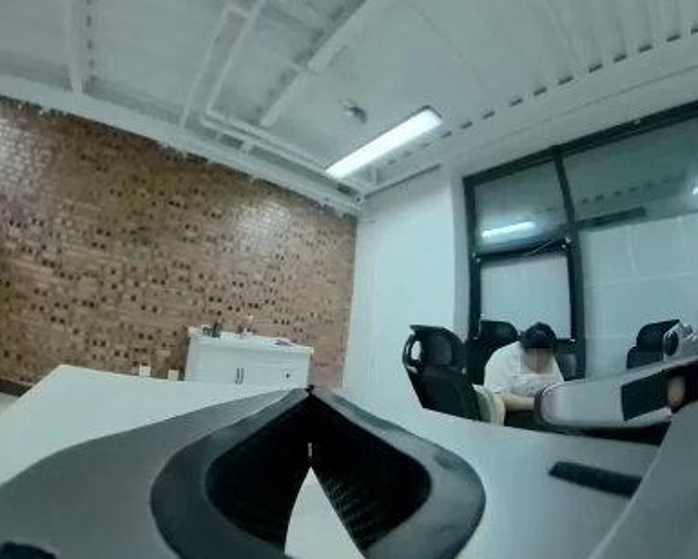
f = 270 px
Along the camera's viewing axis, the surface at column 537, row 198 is 2196 millimetres out.
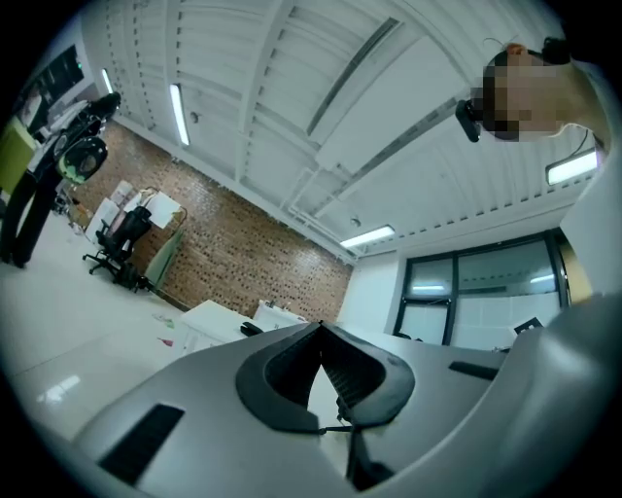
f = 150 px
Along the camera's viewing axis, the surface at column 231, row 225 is 2532 millimetres out.
